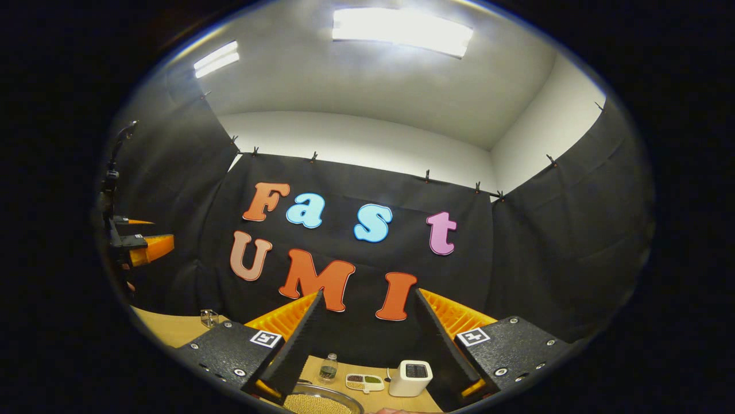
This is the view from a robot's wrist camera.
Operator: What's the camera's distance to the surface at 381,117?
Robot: 2.217 meters
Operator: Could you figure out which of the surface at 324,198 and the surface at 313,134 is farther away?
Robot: the surface at 313,134
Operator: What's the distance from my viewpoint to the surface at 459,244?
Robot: 0.835 meters
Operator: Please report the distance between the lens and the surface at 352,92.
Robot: 1.891 meters
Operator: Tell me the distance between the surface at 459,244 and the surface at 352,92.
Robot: 2.288 meters
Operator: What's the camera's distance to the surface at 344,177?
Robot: 1.032 meters
